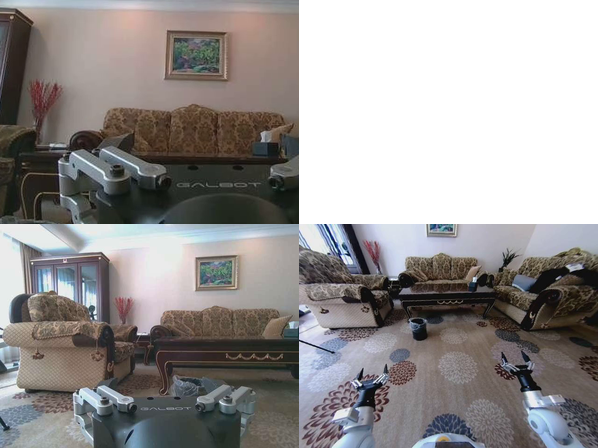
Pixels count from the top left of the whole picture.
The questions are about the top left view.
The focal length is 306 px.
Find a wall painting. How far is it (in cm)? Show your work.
Location: (196, 54)
Opposite edges: (166, 54), (227, 56)
Size in the image = sqrt((227 - 166)^2 + (56 - 54)^2) = 61 px
Actual size ≈ 76.6 cm
Distance = focal length * actual size / size in the image = 306 * 76.6 / 61 = 384.3 cm
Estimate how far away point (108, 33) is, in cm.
393.2
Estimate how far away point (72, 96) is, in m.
3.721
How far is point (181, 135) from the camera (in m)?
3.315
